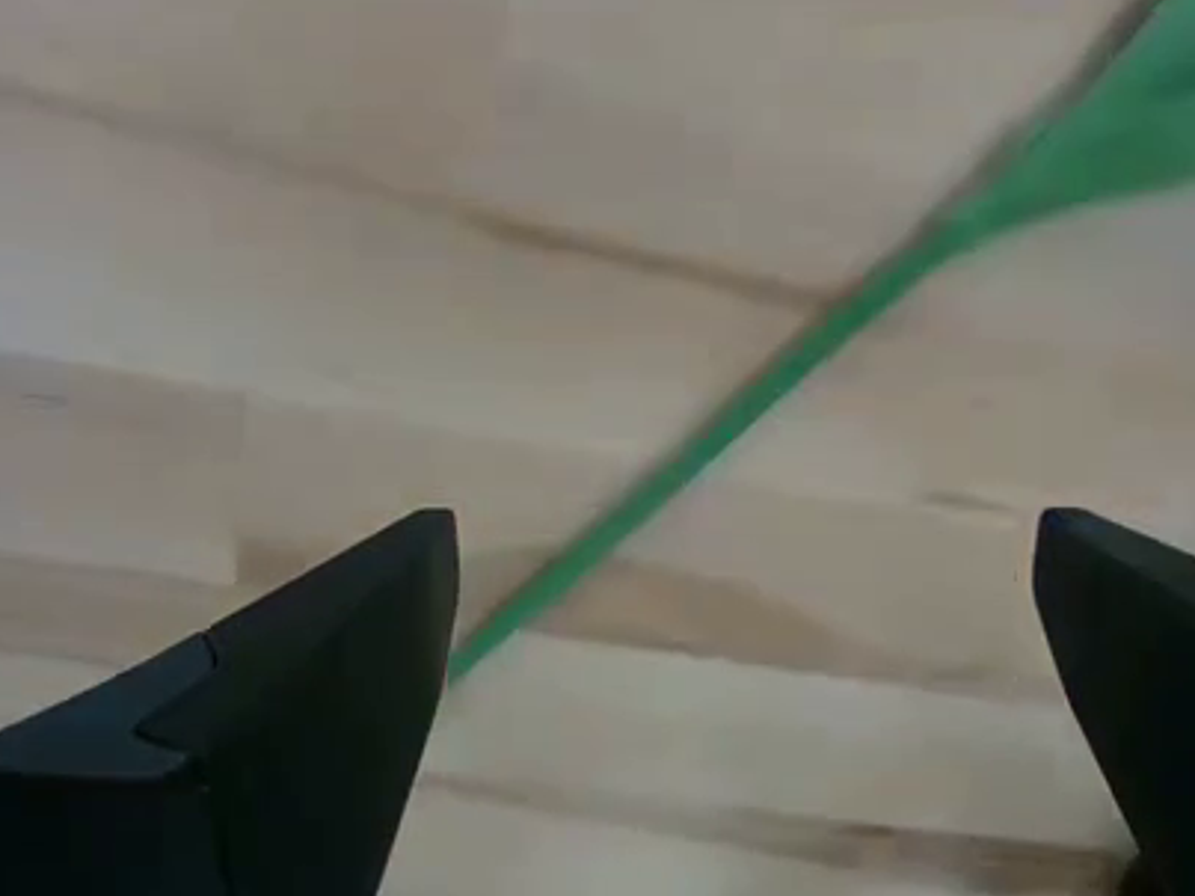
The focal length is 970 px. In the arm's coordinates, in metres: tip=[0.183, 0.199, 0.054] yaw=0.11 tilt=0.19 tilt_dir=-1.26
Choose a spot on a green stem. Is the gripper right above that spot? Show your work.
Green stem: at (819, 345)
Where the gripper would land: (725, 301)
Gap right in the image ≈ 0.017 m
Gap up in the image ≈ -0.009 m
Image right, in the arm's axes = (cos(yaw), sin(yaw)) = (cos(0.11), sin(0.11)) = (0.994, 0.110)
Image up, in the arm's axes = (-sin(yaw), cos(yaw)) = (-0.110, 0.994)
Move = gap right × image right + gap up × image up = 0.017 × (0.994, 0.110) + (-0.009) × (-0.110, 0.994) = (0.018, -0.007) m
Goal = tip + move = (0.183, 0.199) + (0.018, -0.007) = (0.201, 0.192) m
Length of the move = √(0.018² + (-0.007)²) = 0.019 m
Lined up (within 0.02 m)? 0.019 < 0.02, so yes
